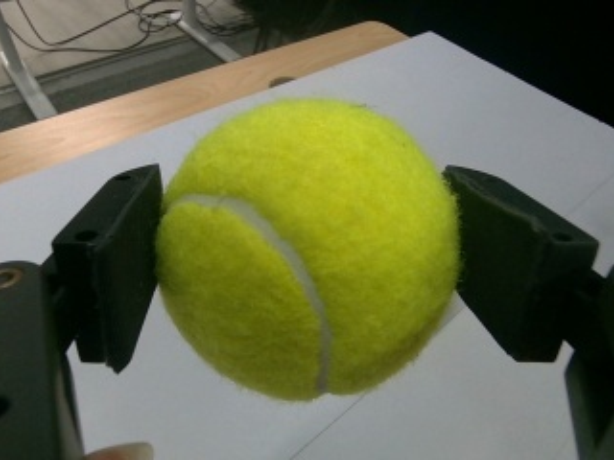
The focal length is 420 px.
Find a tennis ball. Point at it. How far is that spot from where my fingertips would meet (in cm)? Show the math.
Where the fingertips would meet: pixel (292, 212), depth ≈ 10.8 cm
Tennis ball: pixel (306, 240), depth ≈ 7.7 cm
Ahead = object depth − fingertip depth = 7.7 − 10.8 = -3.1 cm
Right of the fingertips ≈ 0.1 cm
Down from the fingertips ≈ 0.7 cm
Straight-line distance = √(ahead² + right² + down²) = √((-3.1)² + 0.1² + 0.7²) = 3.2 cm
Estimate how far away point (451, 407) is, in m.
0.253
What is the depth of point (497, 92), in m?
0.504
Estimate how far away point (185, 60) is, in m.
1.865
